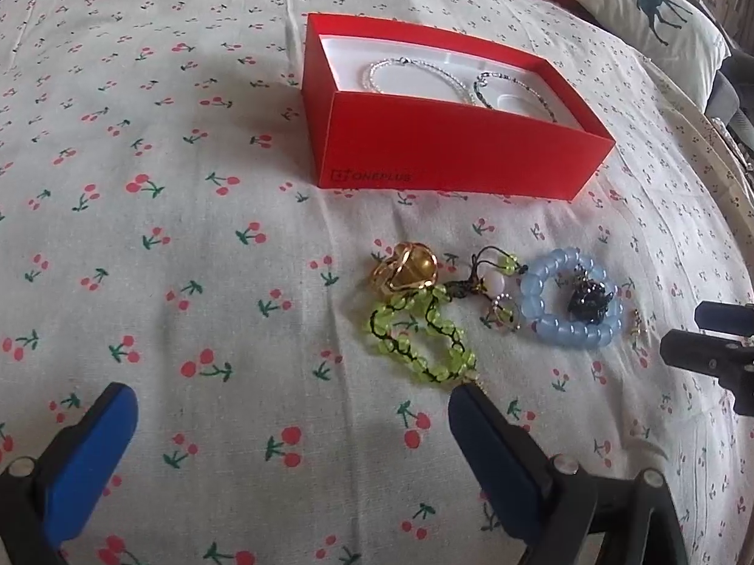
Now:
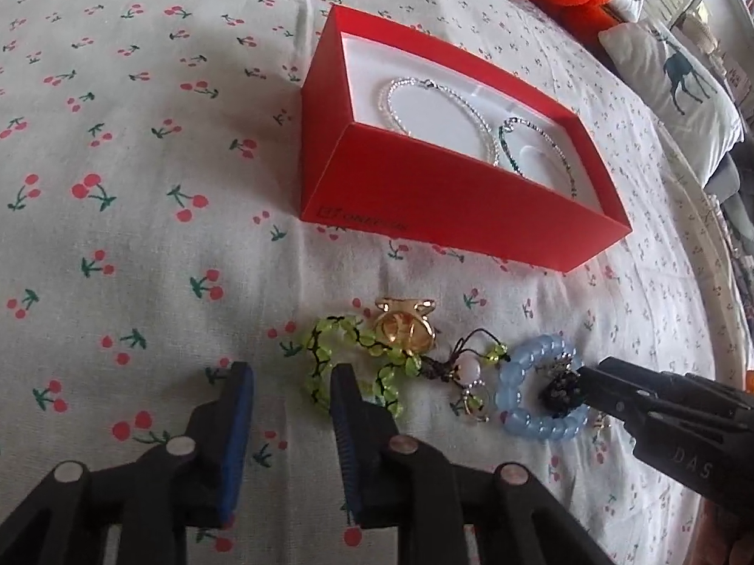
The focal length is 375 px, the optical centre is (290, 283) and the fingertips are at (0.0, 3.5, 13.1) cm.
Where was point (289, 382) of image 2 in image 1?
[335, 306]
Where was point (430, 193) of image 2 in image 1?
[418, 141]
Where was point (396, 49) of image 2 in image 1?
[370, 39]
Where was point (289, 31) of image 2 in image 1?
[281, 46]
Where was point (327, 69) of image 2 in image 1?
[314, 65]
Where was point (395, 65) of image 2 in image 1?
[374, 52]
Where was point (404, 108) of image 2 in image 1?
[384, 82]
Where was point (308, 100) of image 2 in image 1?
[307, 96]
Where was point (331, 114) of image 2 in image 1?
[323, 96]
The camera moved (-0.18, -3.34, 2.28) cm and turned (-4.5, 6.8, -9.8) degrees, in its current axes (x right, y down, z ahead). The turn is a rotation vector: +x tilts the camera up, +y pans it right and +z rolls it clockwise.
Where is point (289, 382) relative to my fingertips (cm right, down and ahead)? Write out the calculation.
Same point in image 1: (335, 306)
Lens distortion: small
With the camera's turn undone = (335, 306) rotated by (4.5, -6.8, 9.8) degrees = (288, 280)
Disparity in y = 280 - 382 = -102 px
Pixels from centre = 280 - 283 = -3 px
Depth = (focal length × move down - pixels from centre × move ahead) / disparity = (375 × (-3.34) - (-3) × 2.28) / (-102) = (-1252.5 - (-6.84)) / (-102) = -1245.66 / (-102) = 12.2 cm
Right of the camera = (x - centre x) × depth / focal length = (289 - 290) × 12.2 / 375 = 0.0 cm
Down from the camera = (y - centre y) × depth / focal length = (382 - 283) × 12.2 / 375 = 3.2 cm
Offset = (right, down, depth) - fingertips = (0.0, 3.2, 12.2) - (0.0, 3.5, 13.1) = (0.0, -0.3, -0.9) cm
Between the fingers? yes
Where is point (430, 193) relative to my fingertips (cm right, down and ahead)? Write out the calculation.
Same point in image 1: (418, 141)
Lens distortion: too large to triangulate
Estimated depth ≈ 13.2 cm
Right of the camera ≈ 5.3 cm
Down from the camera ≈ -3.4 cm
Offset = (right, down, depth) - fingertips = (5.3, -3.4, 13.2) - (0.0, 3.5, 13.1) = (5.3, -6.9, 0.1) cm
Between the fingers? no
